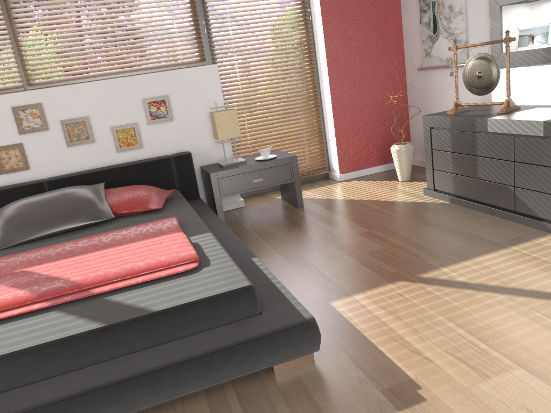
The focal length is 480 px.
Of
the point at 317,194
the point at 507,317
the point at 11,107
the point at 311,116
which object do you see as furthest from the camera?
the point at 311,116

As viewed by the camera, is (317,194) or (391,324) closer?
(391,324)

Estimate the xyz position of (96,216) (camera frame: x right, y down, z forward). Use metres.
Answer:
(-1.11, 0.06, 2.97)

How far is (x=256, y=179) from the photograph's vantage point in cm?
365

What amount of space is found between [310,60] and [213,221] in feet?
6.61

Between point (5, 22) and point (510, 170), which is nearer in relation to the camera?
point (510, 170)

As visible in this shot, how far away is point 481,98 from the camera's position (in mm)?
3666

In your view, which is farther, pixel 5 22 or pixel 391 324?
pixel 5 22

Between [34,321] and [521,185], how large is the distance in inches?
101

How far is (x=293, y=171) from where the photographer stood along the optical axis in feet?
12.3

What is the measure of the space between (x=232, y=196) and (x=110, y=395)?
8.72 feet

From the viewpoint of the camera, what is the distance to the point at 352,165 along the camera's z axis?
452cm

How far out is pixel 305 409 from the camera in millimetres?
1548

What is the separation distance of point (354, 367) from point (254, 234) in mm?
1736

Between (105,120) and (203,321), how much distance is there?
2.41 metres

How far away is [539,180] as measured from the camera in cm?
263

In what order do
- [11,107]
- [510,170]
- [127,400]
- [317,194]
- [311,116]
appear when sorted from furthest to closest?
[311,116] → [317,194] → [11,107] → [510,170] → [127,400]

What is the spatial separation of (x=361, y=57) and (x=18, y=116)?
2.87 m

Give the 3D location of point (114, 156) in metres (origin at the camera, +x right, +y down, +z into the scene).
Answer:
(-1.25, -0.39, 3.71)

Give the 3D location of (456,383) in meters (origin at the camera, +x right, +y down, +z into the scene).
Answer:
(0.59, 0.58, 1.56)

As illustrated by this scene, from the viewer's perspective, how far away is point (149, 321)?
1685 millimetres

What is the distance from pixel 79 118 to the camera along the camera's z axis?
357 cm

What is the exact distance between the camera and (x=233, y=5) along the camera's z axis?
4.10 metres
